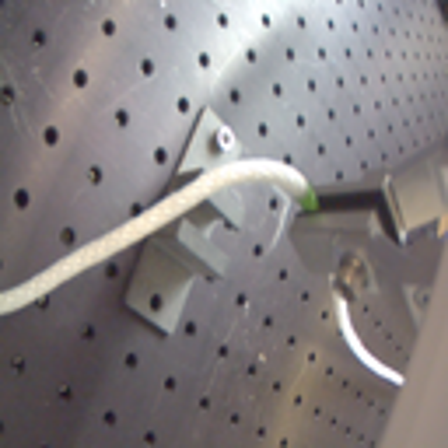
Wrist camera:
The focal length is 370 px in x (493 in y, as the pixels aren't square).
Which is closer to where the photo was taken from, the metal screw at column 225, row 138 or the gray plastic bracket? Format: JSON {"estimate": "gray plastic bracket"}
